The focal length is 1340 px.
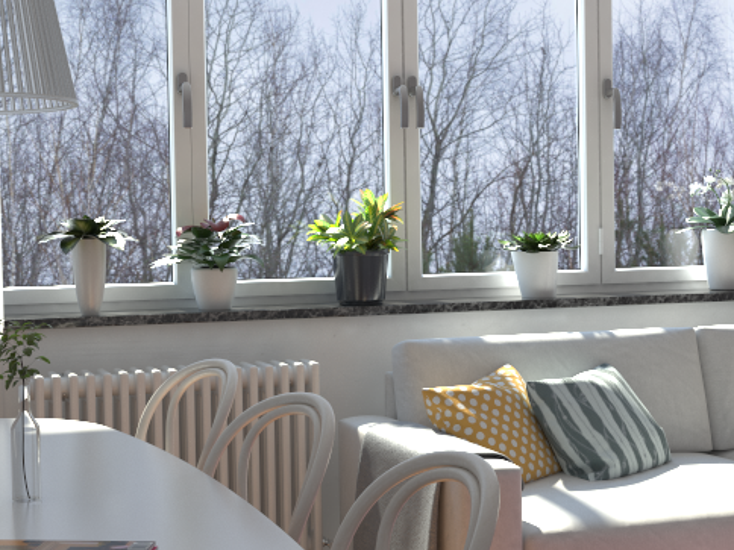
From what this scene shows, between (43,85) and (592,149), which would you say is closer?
(43,85)

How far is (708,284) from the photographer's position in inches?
197

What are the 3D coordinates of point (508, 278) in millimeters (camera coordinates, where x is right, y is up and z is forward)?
(503, -10, 4829)

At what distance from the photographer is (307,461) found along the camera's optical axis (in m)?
4.22

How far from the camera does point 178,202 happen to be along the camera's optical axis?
14.5 ft

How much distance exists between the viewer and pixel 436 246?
4.77 m

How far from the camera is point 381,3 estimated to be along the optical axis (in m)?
4.67

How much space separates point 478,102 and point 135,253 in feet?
4.40

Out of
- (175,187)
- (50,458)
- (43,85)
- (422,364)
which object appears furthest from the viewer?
(175,187)

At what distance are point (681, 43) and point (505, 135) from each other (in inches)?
31.7

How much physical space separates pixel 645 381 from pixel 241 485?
2.27m

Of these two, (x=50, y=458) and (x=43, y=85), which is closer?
(x=43, y=85)

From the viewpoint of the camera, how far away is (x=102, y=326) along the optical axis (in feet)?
13.4

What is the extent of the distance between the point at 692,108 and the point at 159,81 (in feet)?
6.64

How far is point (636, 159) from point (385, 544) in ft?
11.5

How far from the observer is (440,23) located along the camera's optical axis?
475 centimetres

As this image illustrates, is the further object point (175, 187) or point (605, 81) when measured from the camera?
point (605, 81)

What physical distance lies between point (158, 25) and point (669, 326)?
2062 mm

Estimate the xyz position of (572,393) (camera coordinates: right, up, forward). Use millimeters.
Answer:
(595, -344, 3953)

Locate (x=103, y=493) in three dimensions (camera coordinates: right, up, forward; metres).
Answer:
(-0.43, -0.36, 2.20)

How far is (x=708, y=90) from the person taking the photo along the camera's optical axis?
5128mm

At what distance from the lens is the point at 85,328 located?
13.5 feet

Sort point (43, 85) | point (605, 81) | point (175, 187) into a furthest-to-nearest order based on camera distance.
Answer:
point (605, 81)
point (175, 187)
point (43, 85)
